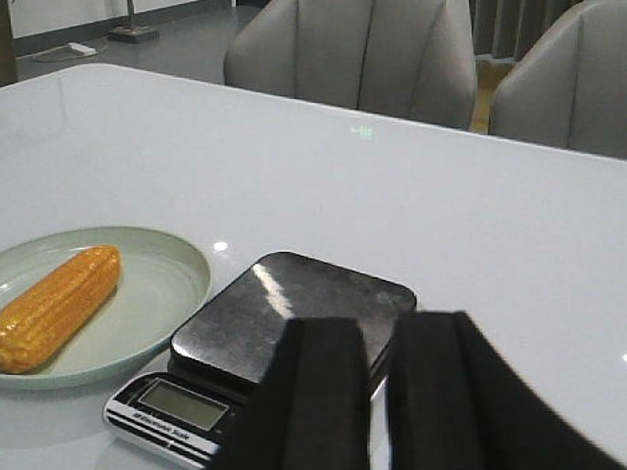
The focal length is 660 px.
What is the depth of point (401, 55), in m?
1.229
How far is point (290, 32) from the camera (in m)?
1.275
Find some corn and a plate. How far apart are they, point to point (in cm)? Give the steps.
Corn: at (38, 323), depth ≈ 44.9 cm
Plate: at (166, 276), depth ≈ 56.1 cm
Gap across the image ≈ 5.5 cm
Depth gap = 56.1 - 44.9 = 11.2 cm
Total distance = √(gap across the image² + depth gap²) = √(5.5² + 11.2²) = 12.5 cm
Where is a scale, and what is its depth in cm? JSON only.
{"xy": [177, 413], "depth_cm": 40.3}
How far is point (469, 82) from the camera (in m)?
1.108
